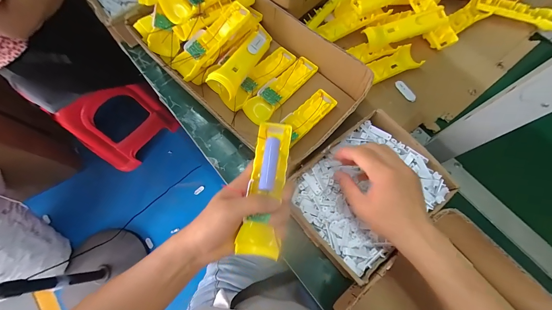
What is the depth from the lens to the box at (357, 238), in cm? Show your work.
Edges: (314, 244), (418, 143)
Real span parallel to the image plane ≈ 22.3 cm
Apparent span = √((418 - 314)² + (244 - 143)²) = 145 px
Focal length ≈ 240 px
Depth = focal length · real span / apparent span = 240 · 22.3 / 145 = 36.9 cm
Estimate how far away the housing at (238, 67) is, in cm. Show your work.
Edges: (214, 91), (271, 37)
Real span parallel to the image plane ≈ 14.6 cm
Apparent span = √((271 - 214)² + (91 - 37)²) = 79 px
Depth = focal length · real span / apparent span = 240 · 14.6 / 79 = 44.4 cm
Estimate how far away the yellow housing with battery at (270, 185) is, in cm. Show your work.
Edges: (276, 122), (255, 255)
Real span parallel to the image plane ≈ 16.3 cm
Apparent span = √((276 - 255)² + (255 - 122)²) = 135 px
Depth = focal length · real span / apparent span = 240 · 16.3 / 135 = 29.0 cm
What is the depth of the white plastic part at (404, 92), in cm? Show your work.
Edges: (396, 81), (414, 101)
Real span parallel to the image plane ≈ 5.4 cm
Apparent span = √((414 - 396)² + (101 - 81)²) = 27 px
Depth = focal length · real span / apparent span = 240 · 5.4 / 27 = 48.0 cm
